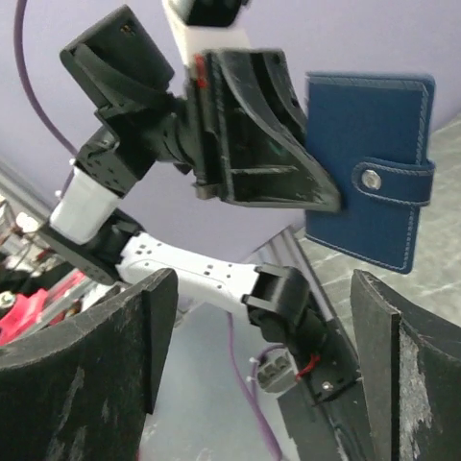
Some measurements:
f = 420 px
How much left-right adjustment before the fingers are lined up with the card holder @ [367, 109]?
A: 5.0 cm right
B: 5.0 cm left
Answer: A
Along the approach direction, how far must the gripper still advance to reach the card holder?
A: 7.0 cm
B: 10.4 cm
Answer: B
